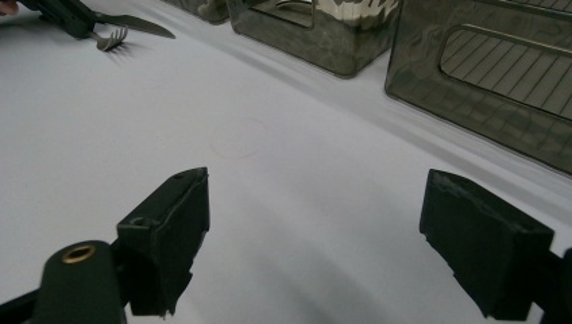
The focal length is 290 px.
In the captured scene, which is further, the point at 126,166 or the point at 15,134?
the point at 15,134

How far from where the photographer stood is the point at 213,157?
0.627 ft

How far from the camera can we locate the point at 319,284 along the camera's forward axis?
0.436 ft

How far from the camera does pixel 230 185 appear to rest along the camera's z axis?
0.573 feet

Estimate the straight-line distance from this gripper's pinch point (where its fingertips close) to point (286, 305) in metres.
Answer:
0.060

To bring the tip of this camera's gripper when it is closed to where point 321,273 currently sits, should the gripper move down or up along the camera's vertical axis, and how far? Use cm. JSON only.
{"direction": "down", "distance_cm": 4.5}

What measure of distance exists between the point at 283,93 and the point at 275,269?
0.135 m

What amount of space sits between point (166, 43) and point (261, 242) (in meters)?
0.247

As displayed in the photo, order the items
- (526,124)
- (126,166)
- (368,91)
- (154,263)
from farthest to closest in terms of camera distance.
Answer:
1. (368,91)
2. (126,166)
3. (526,124)
4. (154,263)

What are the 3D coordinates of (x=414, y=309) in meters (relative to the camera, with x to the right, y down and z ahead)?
(0.054, 0.062, 0.122)

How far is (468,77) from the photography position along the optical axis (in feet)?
0.709

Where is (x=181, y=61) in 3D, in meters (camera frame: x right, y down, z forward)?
(-0.098, -0.094, 0.275)

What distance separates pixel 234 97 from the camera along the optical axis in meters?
0.230

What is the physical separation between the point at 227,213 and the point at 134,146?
95 millimetres

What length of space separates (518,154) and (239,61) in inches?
8.56

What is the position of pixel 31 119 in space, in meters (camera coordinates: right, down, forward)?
(-0.209, -0.035, 0.240)

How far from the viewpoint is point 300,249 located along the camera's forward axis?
0.145 metres

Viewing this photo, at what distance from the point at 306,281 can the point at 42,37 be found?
410mm

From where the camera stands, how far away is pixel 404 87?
19.9cm

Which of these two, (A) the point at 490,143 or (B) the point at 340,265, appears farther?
(A) the point at 490,143

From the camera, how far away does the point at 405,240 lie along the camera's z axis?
14.1 centimetres

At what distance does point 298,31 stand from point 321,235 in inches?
6.47

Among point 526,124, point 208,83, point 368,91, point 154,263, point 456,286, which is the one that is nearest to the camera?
point 154,263

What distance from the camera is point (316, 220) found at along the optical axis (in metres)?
0.154

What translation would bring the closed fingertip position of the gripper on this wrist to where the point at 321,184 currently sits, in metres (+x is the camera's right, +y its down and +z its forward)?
(0.012, 0.006, 0.056)

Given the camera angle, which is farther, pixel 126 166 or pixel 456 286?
pixel 126 166

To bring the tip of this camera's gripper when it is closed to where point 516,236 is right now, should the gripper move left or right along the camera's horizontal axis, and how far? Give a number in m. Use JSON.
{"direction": "right", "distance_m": 0.040}
